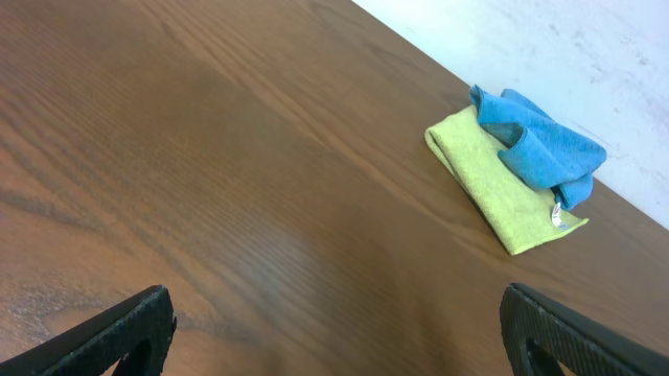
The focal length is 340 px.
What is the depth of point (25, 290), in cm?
16.9
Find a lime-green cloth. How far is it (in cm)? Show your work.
Location: (516, 207)
Edges: (456, 114), (550, 239)
Apparent size = sqrt((550 - 456)^2 + (239 - 114)^2) = 156 px
Actual size ≈ 18.5 cm
Depth = focal length * actual size / apparent size = 340 * 18.5 / 156 = 40.3 cm
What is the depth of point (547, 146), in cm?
44.0
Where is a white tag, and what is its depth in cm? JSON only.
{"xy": [558, 224], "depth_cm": 41.5}
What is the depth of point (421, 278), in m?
0.28
